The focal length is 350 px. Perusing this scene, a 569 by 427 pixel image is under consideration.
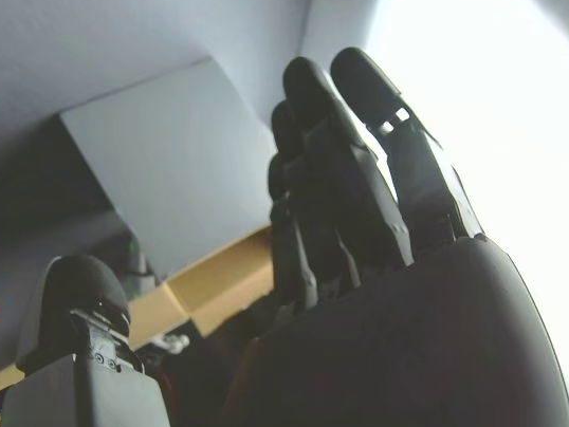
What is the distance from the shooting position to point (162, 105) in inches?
12.34

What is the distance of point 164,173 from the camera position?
0.932 feet

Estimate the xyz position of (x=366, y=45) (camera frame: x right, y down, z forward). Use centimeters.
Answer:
(7.4, -15.0, 31.8)

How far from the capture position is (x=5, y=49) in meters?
0.24

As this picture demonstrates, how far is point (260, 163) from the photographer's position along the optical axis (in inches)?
11.95

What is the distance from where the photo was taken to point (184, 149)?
297 millimetres

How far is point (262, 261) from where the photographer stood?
457mm

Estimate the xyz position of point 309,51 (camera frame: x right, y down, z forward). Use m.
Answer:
(0.029, -0.183, 0.405)

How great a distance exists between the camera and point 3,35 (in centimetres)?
23.1

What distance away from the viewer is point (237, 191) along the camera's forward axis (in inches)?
11.31

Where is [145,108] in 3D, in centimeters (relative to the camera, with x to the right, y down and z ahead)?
(-11.6, -8.8, 30.9)

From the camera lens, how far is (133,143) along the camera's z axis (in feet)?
0.96
